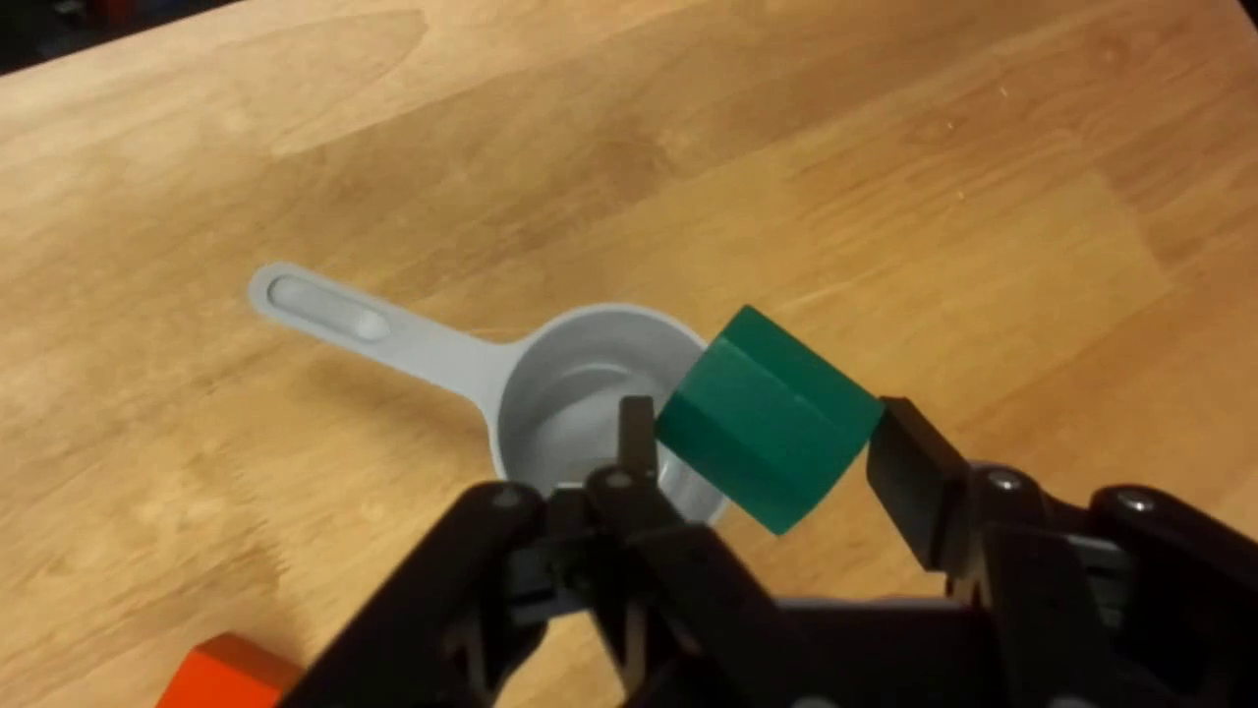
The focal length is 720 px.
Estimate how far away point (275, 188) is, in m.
0.292
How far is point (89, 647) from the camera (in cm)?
25.0
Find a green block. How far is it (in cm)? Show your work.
Pixel: (776, 422)
Edge pixels: (696, 363), (839, 477)
Span in pixels = √((839 - 696)² + (477 - 363)²) = 183 px
Physical span ≈ 3.9 cm
Depth = focal length × physical span / span in pixels = 720 × 3.9 / 183 = 15.3 cm
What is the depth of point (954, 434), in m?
0.329
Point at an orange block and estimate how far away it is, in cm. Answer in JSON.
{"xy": [226, 679], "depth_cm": 23.1}
